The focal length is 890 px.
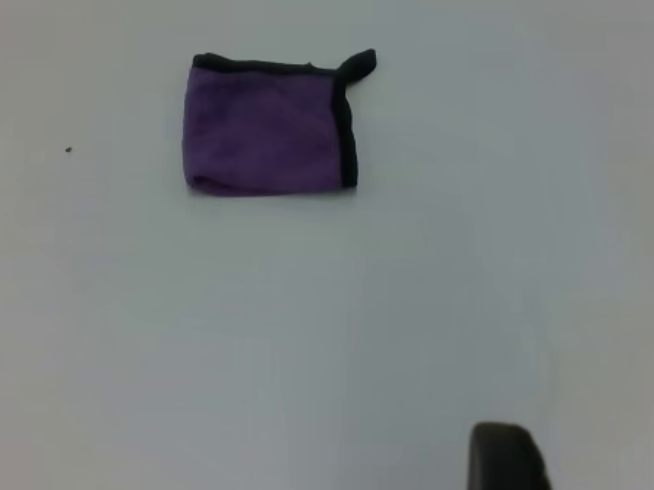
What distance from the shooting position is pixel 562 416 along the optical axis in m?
0.501

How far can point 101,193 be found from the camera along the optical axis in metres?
0.571

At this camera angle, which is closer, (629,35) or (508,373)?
(508,373)

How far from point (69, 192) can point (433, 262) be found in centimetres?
23.6

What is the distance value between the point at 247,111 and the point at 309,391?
7.87 inches

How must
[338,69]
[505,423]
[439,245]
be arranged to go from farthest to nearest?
[338,69] → [439,245] → [505,423]

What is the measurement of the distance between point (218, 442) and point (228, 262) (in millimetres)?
115

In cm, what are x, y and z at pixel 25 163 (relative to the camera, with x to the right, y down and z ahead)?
(-19.7, -5.4, 58.2)

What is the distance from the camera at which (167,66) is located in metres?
0.632

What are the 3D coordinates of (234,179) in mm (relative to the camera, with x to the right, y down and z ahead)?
(-59, -42, 569)

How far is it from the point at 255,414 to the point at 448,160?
21.9cm

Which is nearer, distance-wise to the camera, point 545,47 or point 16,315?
point 16,315

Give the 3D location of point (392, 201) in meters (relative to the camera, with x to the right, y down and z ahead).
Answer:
(0.043, -0.029, 0.577)

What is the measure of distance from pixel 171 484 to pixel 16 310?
14.3 centimetres

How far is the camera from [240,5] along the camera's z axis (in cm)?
66.7

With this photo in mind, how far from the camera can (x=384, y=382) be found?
50.8 cm

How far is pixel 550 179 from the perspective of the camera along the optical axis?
1.939 ft

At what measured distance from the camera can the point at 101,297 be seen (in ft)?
1.741

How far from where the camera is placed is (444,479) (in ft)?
1.573

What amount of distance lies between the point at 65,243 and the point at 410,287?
0.214 m

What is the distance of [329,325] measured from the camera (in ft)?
1.727

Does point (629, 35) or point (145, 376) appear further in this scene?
point (629, 35)

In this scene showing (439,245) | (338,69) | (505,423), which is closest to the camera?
(505,423)
